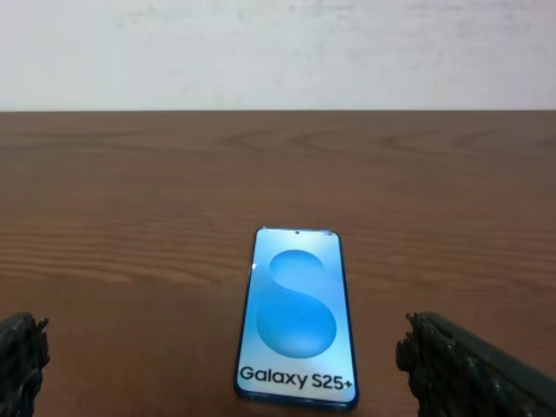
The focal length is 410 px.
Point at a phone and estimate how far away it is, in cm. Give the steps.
Position in the image: (296, 354)
Endpoints: (244, 310), (350, 321)
Apparent span = sqrt((350 - 244)^2 + (321 - 310)^2) = 107 px
Physical span ≈ 7.4 cm
Distance from the camera = focal length * physical span / apparent span = 410 * 7.4 / 107 = 28.4 cm
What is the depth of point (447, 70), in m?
0.560
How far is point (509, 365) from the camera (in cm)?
7.1
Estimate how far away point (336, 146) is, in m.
0.507
